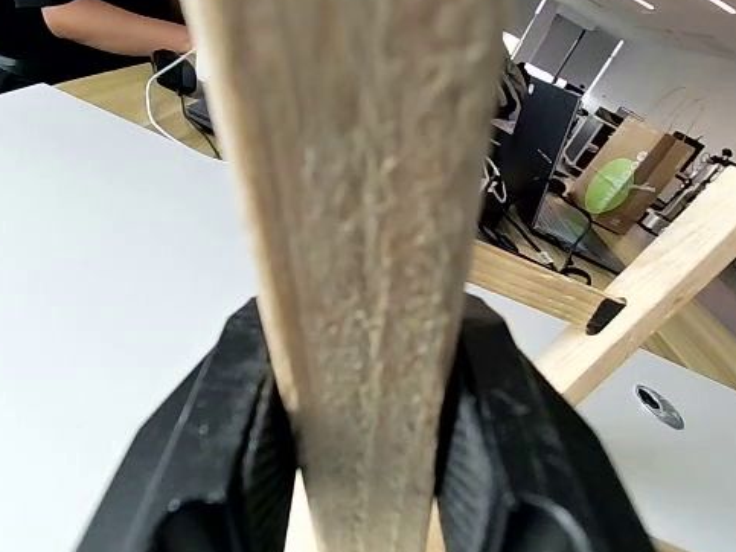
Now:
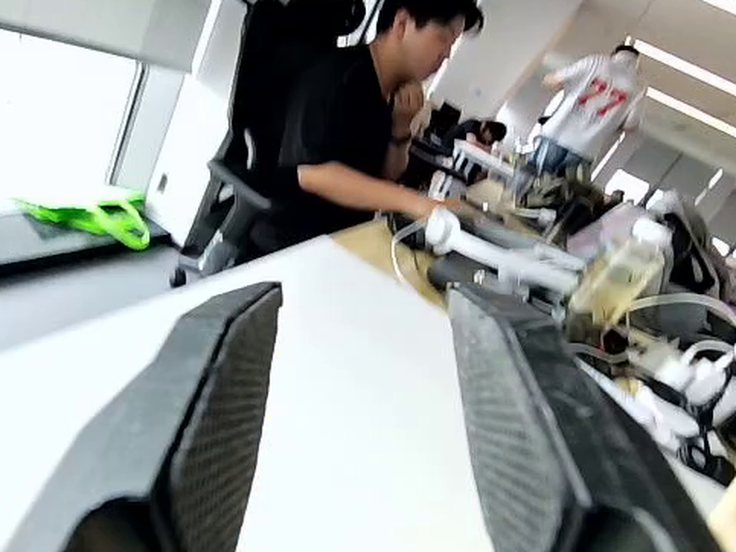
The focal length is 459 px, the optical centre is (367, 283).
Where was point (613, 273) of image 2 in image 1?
hidden
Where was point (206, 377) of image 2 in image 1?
on the gripper
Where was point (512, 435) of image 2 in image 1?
on the gripper
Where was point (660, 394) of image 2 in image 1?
hidden
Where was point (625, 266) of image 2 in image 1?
hidden
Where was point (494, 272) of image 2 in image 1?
hidden
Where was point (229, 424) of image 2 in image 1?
on the gripper
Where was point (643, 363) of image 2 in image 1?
hidden
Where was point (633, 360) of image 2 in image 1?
hidden
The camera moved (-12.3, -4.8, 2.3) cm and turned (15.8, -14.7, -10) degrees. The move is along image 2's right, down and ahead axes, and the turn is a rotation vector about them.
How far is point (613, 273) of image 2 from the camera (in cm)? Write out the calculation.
In image 1: hidden, so can't triangulate
Depth ≈ 58.8 cm
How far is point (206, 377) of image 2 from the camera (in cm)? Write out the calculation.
In image 1: it moves with the camera, so can't triangulate
Depth ≈ 6.3 cm
